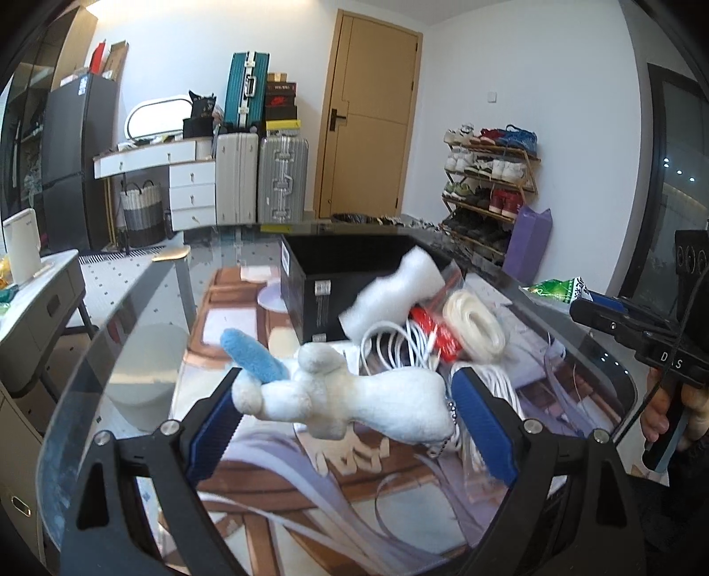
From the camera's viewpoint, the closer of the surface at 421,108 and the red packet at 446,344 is the red packet at 446,344.
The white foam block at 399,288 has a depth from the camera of 21.3 centimeters.
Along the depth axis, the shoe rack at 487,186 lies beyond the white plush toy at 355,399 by 151.2 centimeters.
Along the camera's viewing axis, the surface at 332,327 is 23.9 centimeters out.
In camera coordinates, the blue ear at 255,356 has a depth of 9.0 centimeters.
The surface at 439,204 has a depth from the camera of 227.3 centimeters.
